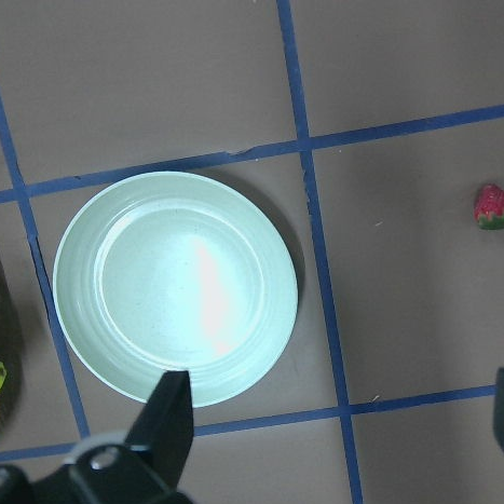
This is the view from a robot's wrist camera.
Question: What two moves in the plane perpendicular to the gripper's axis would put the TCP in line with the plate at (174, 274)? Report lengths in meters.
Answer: left 0.129 meters, down 0.031 meters

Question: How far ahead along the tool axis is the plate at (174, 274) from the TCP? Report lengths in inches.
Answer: 10.3 inches

